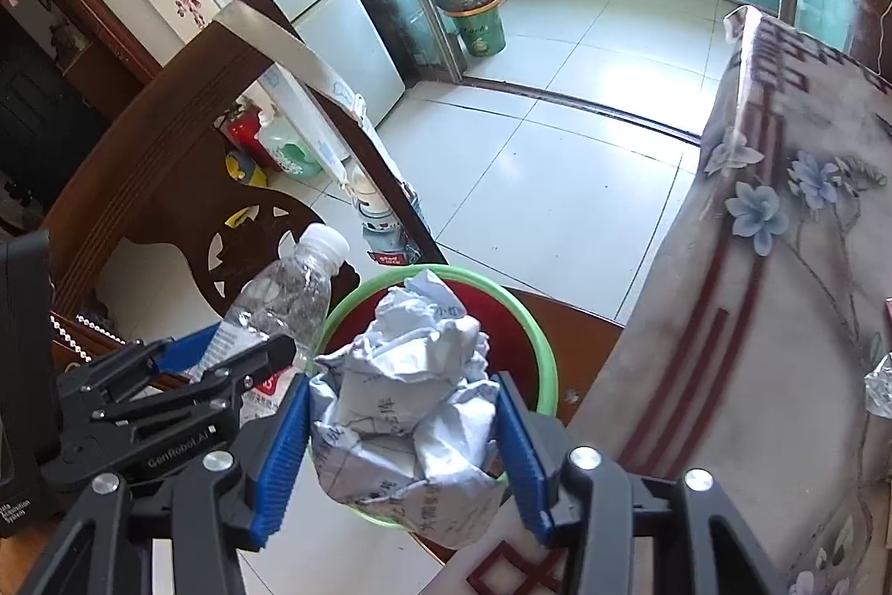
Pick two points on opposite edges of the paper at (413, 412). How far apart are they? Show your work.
Real size ≈ 5.3 cm
Opposite edges: (312, 420), (495, 406)
Apparent size = √((495 - 312)² + (420 - 406)²) = 184 px
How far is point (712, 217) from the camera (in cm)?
22.8
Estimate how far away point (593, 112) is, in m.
1.25
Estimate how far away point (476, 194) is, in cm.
127.5
